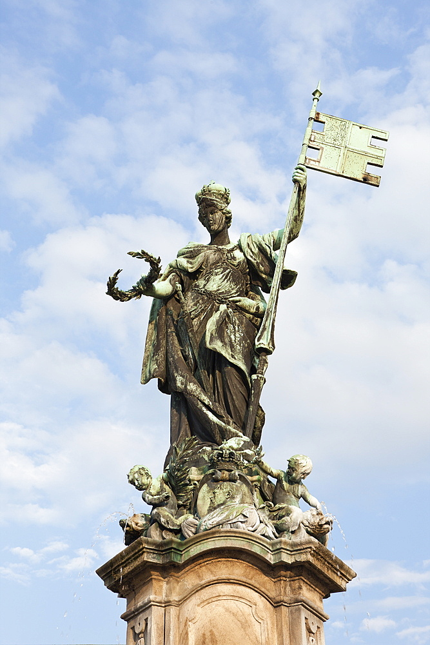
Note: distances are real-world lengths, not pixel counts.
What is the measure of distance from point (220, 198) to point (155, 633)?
6158 millimetres

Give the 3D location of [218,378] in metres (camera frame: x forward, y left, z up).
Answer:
(12.84, -0.04, -0.72)

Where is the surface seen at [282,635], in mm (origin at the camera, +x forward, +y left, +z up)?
(10273, -688, -3182)

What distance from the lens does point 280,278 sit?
42.9 ft

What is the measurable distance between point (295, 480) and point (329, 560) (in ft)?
3.99

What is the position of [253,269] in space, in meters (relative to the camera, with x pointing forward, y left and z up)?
(13.76, -0.53, 0.72)

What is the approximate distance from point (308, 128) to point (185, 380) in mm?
3933

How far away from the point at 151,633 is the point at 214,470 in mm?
1988

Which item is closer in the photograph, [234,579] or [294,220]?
[234,579]

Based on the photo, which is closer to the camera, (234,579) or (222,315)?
(234,579)

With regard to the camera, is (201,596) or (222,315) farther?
(222,315)

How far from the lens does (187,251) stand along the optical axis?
45.6ft

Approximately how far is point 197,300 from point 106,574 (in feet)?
12.8

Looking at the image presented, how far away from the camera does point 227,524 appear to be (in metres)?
10.8

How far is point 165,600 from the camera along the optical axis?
10.5 metres

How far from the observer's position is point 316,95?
46.3 ft

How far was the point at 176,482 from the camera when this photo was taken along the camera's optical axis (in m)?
11.7

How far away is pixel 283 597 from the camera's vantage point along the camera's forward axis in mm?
10469

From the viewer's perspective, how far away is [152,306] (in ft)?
45.0

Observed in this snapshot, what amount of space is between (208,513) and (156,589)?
998 mm

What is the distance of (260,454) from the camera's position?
472 inches
